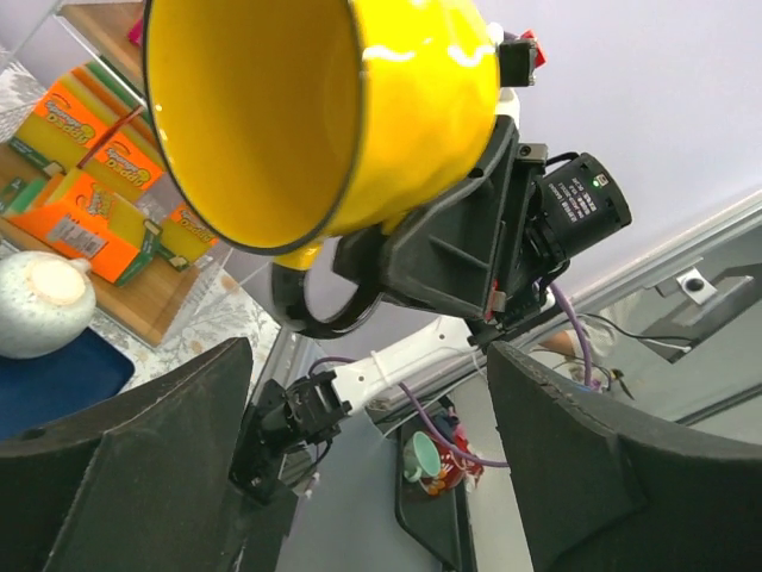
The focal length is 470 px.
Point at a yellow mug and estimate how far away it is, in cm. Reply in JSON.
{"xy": [313, 119], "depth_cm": 17.8}
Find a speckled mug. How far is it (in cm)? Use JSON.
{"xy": [45, 288], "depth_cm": 42.4}
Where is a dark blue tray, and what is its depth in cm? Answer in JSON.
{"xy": [45, 387], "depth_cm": 46.1}
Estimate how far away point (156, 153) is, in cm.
60.2
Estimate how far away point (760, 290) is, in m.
0.66
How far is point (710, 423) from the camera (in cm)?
259.1
